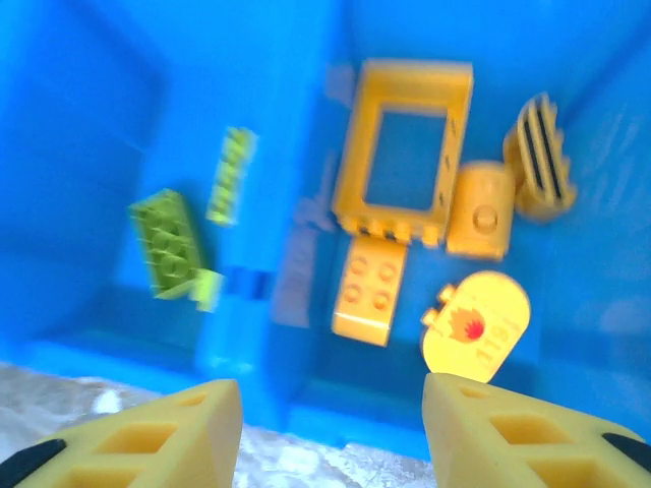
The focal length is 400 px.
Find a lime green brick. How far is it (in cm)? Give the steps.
Pixel: (161, 221)
Edge pixels: (154, 195), (183, 294)
Size in the image = √((183 - 154)² + (294 - 195)²) = 103 px
Real size ≈ 6.8 cm
Distance = focal length × real size / size in the image = 400 × 6.8 / 103 = 26.4 cm
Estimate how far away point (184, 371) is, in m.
0.21
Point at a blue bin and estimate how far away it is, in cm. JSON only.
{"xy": [123, 92], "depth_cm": 26.2}
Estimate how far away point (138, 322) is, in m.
0.27
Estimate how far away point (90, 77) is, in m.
0.23
